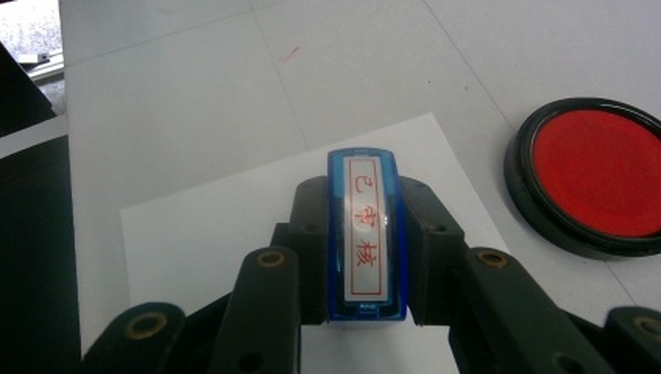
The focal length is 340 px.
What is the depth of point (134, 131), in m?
0.16
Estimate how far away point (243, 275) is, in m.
0.07
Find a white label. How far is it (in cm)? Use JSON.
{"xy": [365, 245], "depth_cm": 8.7}
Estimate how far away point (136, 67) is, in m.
0.18
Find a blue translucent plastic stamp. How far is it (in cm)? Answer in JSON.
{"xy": [368, 285], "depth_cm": 8.5}
